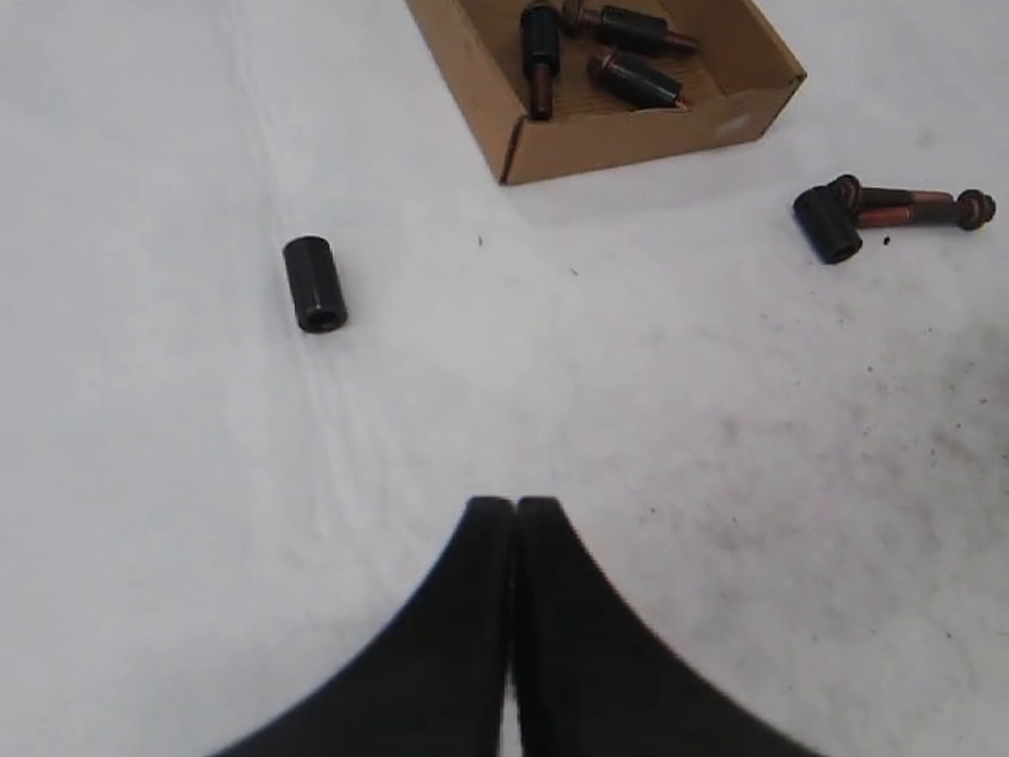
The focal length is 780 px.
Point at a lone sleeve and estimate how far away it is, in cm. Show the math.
Pixel: (312, 283)
Opposite edges: (305, 237), (325, 331)
Span in the image = sqrt((325 - 305)**2 + (331 - 237)**2) = 96 px
Physical span ~ 3.6 cm
Depth = focal length * physical span / span in the image = 780 * 3.6 / 96 = 29.2 cm
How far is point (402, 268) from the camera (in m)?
0.313
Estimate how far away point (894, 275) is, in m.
0.369
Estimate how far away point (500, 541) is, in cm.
9.9
